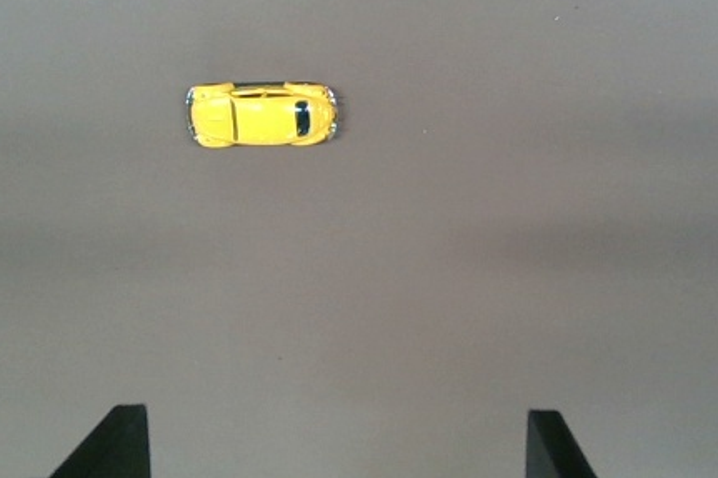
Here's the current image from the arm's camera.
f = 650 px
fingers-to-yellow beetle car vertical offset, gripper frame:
up 3.1 inches
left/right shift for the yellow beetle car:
left 3.2 inches
